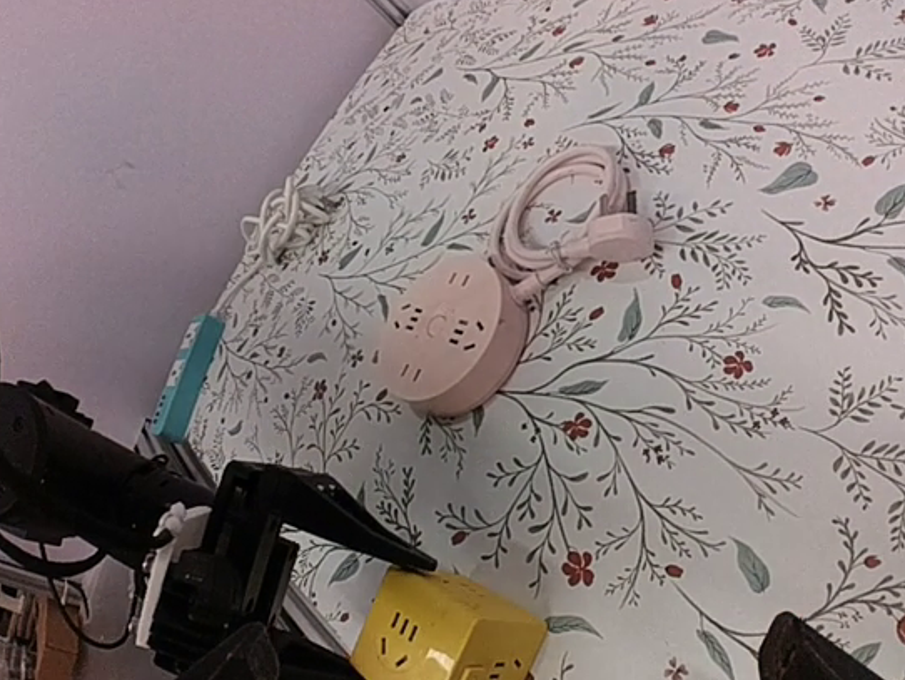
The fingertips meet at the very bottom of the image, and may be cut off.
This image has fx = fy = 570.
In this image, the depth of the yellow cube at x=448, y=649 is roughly 21 cm.
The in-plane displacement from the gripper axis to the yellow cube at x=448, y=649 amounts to 3 cm to the left and 11 cm down.
